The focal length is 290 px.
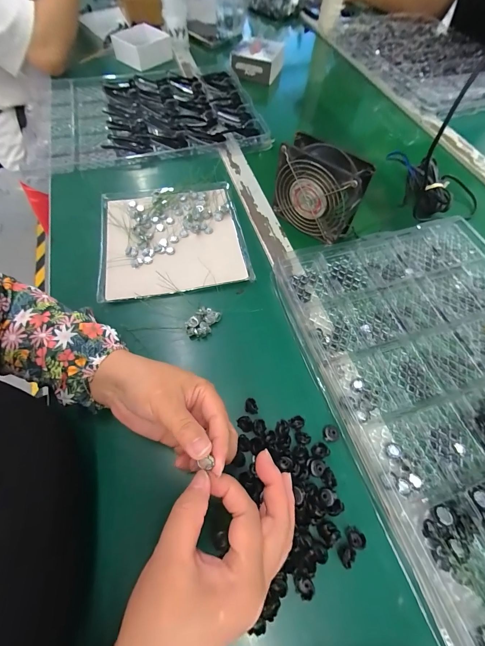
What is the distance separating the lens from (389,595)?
261 mm

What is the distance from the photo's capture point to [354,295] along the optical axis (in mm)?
372

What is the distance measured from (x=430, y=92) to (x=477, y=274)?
0.506 metres

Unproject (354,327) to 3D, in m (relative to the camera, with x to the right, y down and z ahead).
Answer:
(0.135, 0.003, 0.353)

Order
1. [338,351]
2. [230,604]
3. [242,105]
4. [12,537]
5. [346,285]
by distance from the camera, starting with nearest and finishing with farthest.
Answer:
1. [230,604]
2. [12,537]
3. [338,351]
4. [346,285]
5. [242,105]

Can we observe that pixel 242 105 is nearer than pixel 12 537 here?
No

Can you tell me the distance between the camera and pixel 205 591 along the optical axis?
0.161 metres

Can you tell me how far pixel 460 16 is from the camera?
80.1 centimetres

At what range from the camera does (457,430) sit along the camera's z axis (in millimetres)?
309

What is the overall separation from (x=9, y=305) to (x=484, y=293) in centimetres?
56.7

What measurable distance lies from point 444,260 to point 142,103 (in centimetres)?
64.5

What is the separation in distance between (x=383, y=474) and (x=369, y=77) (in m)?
0.962

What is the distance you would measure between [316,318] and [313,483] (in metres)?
0.176

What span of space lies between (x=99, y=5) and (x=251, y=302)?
4.689 ft

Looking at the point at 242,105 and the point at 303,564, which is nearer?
the point at 303,564

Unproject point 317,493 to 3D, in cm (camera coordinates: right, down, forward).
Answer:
(7.0, 16.0, 28.2)

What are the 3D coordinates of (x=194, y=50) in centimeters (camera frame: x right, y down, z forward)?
(-14.4, -81.1, 80.8)

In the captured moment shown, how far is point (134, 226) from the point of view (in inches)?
16.44

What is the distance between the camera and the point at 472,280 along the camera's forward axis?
0.401 meters

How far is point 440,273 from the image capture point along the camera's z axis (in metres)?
0.398

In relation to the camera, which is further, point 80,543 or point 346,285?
point 346,285

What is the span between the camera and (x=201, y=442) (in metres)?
0.203

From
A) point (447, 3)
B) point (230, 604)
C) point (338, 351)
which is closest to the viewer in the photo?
point (230, 604)
